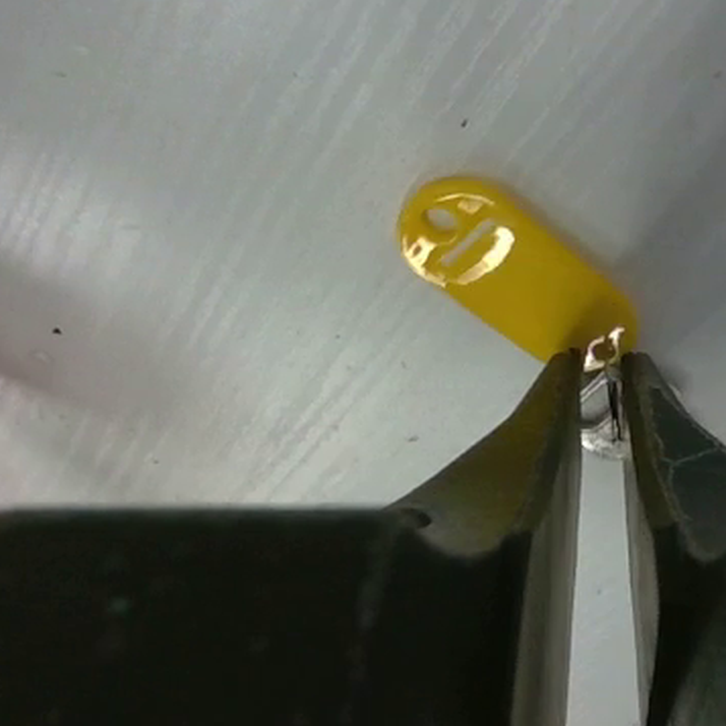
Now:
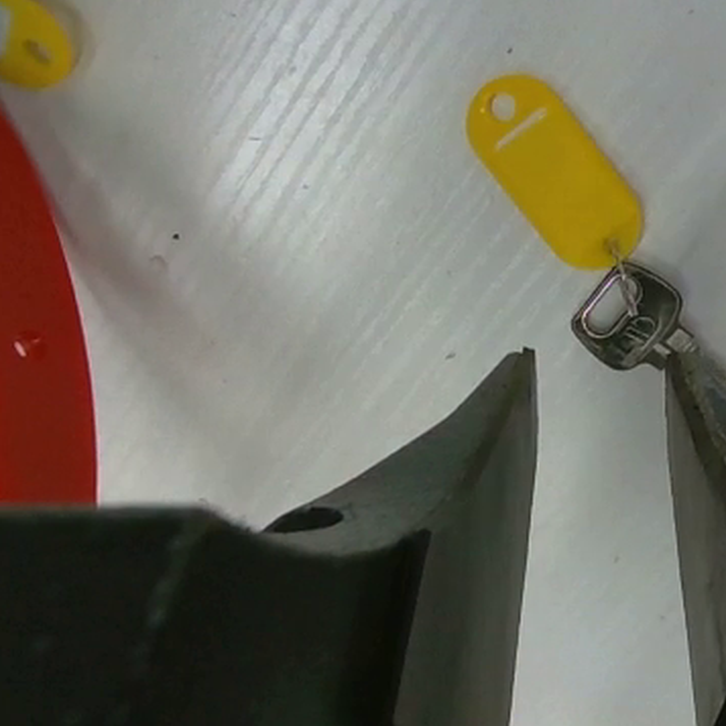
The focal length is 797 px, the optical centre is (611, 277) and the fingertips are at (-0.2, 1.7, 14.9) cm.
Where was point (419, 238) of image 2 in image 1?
[362, 338]
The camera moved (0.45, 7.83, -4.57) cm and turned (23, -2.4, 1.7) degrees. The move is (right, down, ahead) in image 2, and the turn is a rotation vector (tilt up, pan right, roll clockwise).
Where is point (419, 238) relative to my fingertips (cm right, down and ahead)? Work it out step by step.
In image 1: (362, 338)
Lens distortion: small
With the camera's turn undone = (362, 338) rotated by (-23, 2.4, -1.7) degrees = (378, 695)
Parallax in y = 695 − 238 = 457 px
Pixels from centre = 695 − 277 = 418 px
Depth = (focal length × move down − pixels from centre × move ahead) / parallax = (797 × 7.83 − 418 × (-4.57)) / 457 = (6240.51 − (-1910.26)) / 457 = 8150.77 / 457 = 17.8 cm
Right of the camera = (x − centre x) × depth / focal length = (419 − 611) × 17.8 / 797 = -4.3 cm
Down from the camera = (y − centre y) × depth / focal length = (238 − 277) × 17.8 / 797 = -0.9 cm
From the fingertips = (right, down, depth) − fingertips = (-4.3, -0.9, 17.8) − (-0.2, 1.7, 14.9) = (-4.1, -2.6, 2.9) cm
Would closing now pinch that exact spot? no
